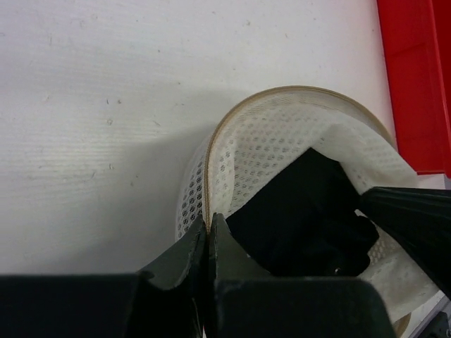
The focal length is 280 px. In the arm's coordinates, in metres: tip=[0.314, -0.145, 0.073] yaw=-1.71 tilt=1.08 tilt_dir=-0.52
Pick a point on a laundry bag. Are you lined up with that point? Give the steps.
Laundry bag: pixel (277, 123)
Where the gripper would land, going straight down: (163, 212)
Offset right in the picture ≈ 0.040 m
Offset up in the picture ≈ 0.056 m
Picture right, in the arm's axes = (cos(yaw), sin(yaw)) = (cos(-1.71), sin(-1.71)) = (-0.139, -0.990)
Picture up, in the arm's axes = (-sin(yaw), cos(yaw)) = (0.990, -0.139)
Move = offset right · picture right + offset up · picture up = 0.040 · (-0.139, -0.990) + 0.056 · (0.990, -0.139) = (0.050, -0.047) m
Target = tip + move = (0.314, -0.145) + (0.050, -0.047) = (0.364, -0.192) m
Length of the move = √(0.050² + (-0.047)²) = 0.069 m
Lined up (within 0.02 m)? 0.069 ≥ 0.02, so no
